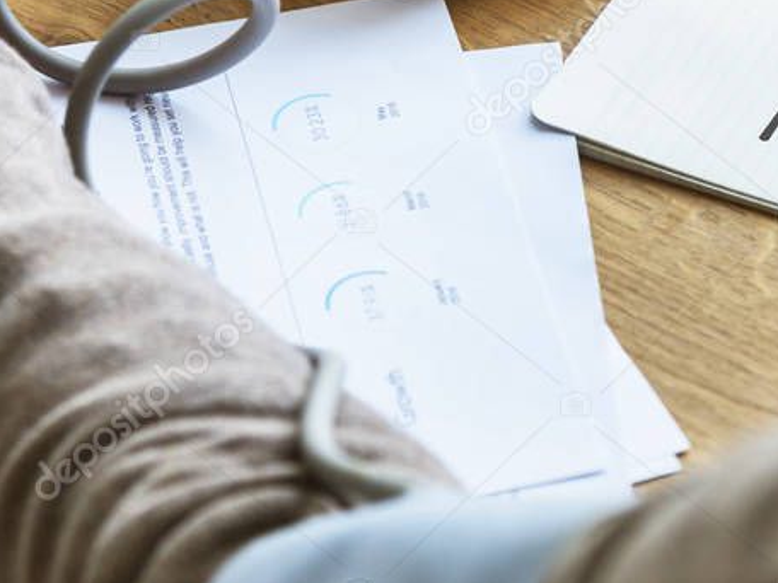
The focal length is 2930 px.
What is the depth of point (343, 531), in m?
0.690
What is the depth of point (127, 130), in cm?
86.1
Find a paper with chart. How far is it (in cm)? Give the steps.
Position in the image: (365, 227)
Endpoints: (188, 29), (586, 473)
Size in the image = sqrt((586 - 188)**2 + (473 - 29)**2) = 596 px
Actual size ~ 17.0 cm
Distance from the camera = focal length * actual size / size in the image = 2930 * 17.0 / 596 = 83.6 cm
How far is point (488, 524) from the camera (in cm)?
67.0
